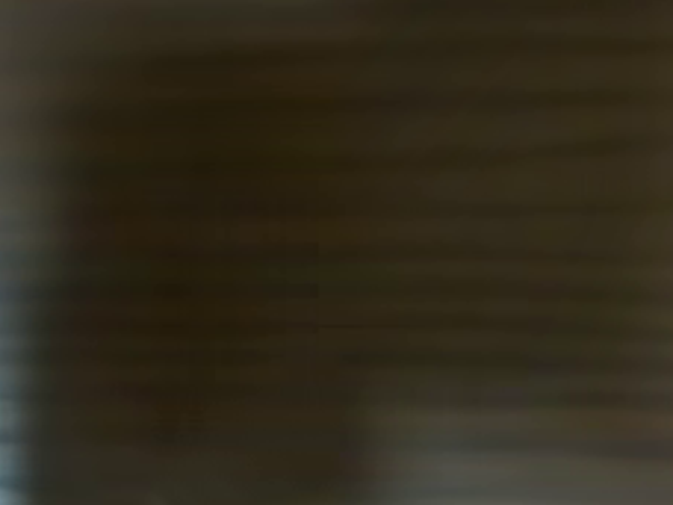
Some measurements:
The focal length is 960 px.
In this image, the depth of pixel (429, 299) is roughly 10.9 cm.
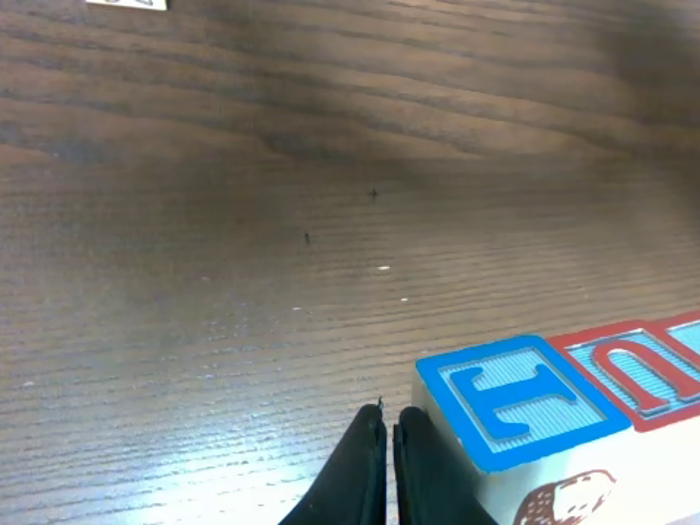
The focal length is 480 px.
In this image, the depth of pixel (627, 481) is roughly 8.1 cm.
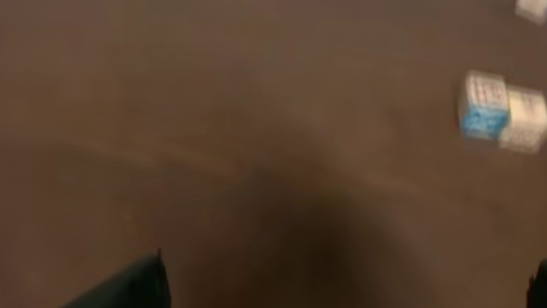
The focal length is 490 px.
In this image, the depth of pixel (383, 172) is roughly 33.9 cm.
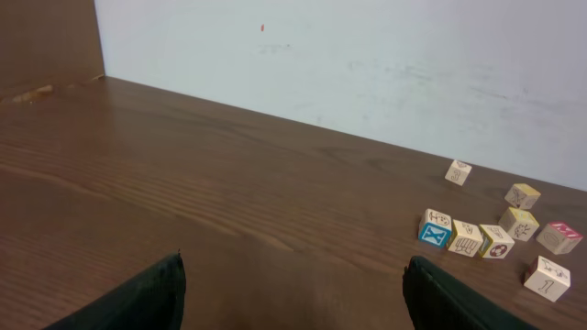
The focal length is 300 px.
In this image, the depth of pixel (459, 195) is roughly 47.9 cm.
